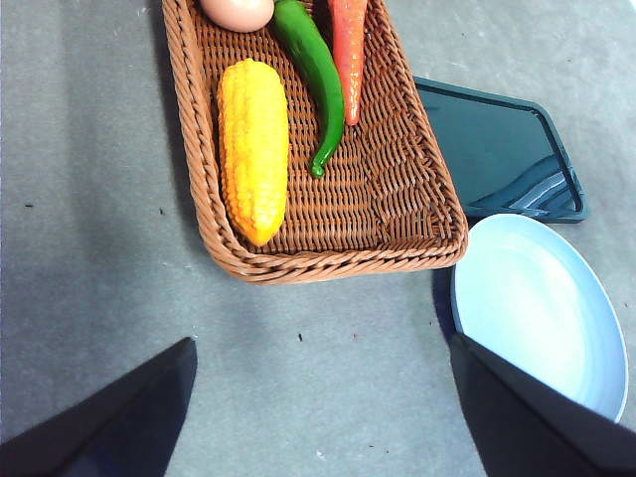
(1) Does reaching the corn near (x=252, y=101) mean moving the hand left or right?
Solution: left
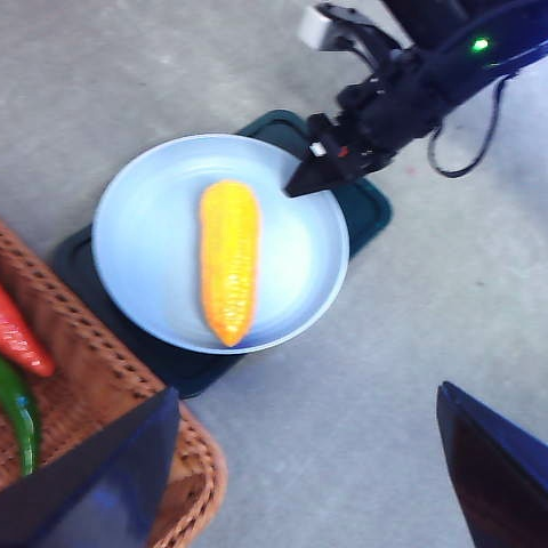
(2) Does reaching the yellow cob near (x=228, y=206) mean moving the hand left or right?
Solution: left
